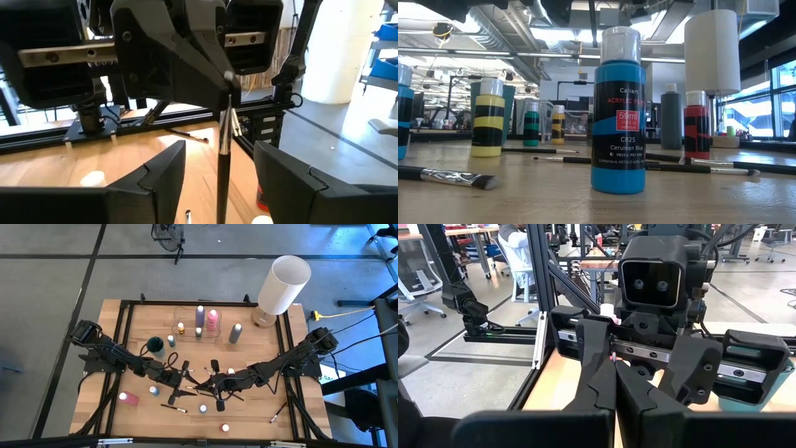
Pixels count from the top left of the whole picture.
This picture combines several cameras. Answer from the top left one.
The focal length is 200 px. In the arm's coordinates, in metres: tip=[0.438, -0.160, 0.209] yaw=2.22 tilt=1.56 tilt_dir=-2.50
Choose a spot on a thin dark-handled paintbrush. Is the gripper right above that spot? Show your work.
Thin dark-handled paintbrush: pixel (222, 164)
Where the gripper would land: (219, 149)
Error right in the image ≈ 0.000 m
Error up in the image ≈ -0.013 m
Image right, in the arm's axes = (cos(yaw), sin(yaw)) = (cos(2.22), sin(2.22)) = (-0.605, 0.797)
Image up, in the arm's axes = (-sin(yaw), cos(yaw)) = (-0.797, -0.605)
Move = error right × image right + error up × image up = 0.000 × (-0.605, 0.797) + (-0.013) × (-0.797, -0.605) = (0.010, 0.008) m
New position = tip + move = (0.438, -0.160) + (0.010, 0.008) = (0.448, -0.152) m
Distance to move = √(0.010² + 0.008²) = 0.013 m
Lined up (within 0.02 m)? 0.013 < 0.02, so yes
